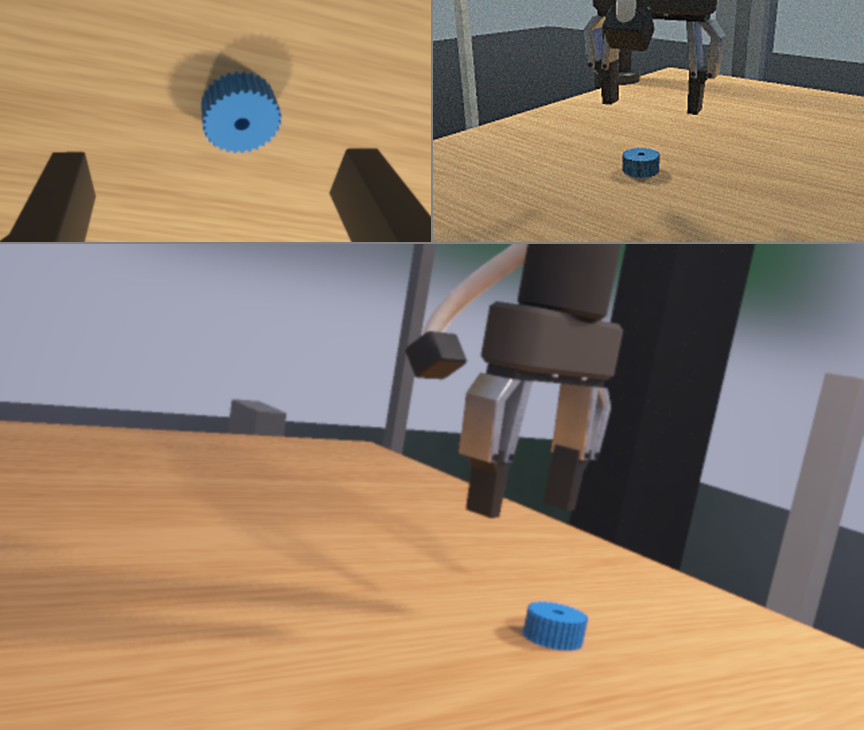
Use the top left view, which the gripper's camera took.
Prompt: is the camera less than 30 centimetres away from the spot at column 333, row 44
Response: Yes

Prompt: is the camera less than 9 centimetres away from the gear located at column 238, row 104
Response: No

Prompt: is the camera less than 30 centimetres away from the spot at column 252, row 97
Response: Yes

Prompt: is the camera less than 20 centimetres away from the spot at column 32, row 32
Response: Yes

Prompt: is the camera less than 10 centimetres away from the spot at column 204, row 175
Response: No

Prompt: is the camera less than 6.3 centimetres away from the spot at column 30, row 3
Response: No

